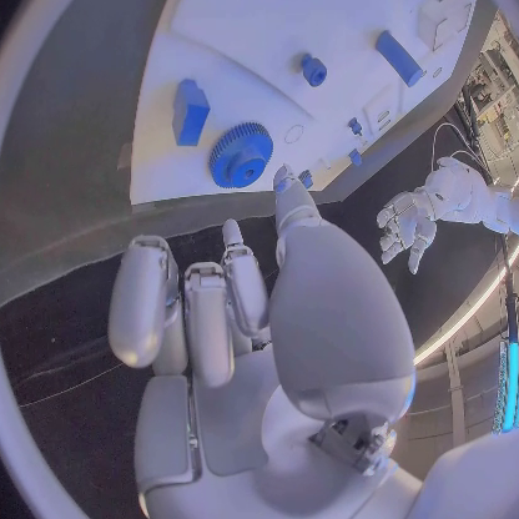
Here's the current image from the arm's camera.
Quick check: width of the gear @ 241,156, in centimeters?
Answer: Around 5.7 centimeters.
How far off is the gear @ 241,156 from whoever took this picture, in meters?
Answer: Around 0.124 meters.
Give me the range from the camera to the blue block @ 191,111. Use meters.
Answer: Around 0.063 meters.
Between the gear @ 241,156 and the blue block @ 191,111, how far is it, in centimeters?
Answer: Around 6.2 centimeters.
